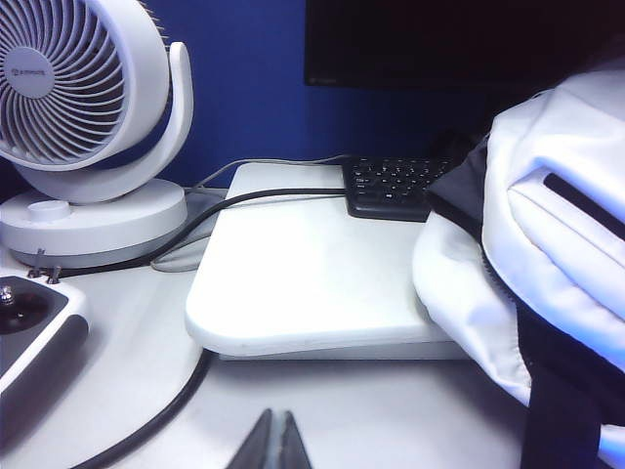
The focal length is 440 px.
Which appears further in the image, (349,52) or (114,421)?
(349,52)

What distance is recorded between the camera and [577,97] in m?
0.35

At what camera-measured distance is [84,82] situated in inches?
17.39

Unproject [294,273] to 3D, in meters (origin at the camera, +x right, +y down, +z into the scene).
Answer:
(-0.023, 0.033, 0.390)

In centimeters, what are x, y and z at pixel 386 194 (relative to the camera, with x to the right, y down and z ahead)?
(7.9, -5.0, 53.7)

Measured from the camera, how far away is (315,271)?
1.292 ft

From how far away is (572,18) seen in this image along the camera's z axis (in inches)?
21.39

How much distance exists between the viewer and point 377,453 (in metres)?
0.29

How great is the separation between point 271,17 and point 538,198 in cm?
53.0

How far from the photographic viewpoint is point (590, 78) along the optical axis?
380mm

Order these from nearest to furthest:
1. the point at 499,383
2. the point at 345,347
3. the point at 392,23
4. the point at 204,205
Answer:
the point at 499,383, the point at 345,347, the point at 392,23, the point at 204,205

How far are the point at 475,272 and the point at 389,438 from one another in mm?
129

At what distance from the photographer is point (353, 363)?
368mm

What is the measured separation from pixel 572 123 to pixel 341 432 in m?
0.27

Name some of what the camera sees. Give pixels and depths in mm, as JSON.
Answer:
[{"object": "fan", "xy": [83, 116], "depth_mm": 456}]

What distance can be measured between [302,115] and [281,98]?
1.66 inches

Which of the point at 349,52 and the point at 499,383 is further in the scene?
the point at 349,52

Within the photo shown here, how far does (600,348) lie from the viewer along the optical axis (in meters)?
0.26
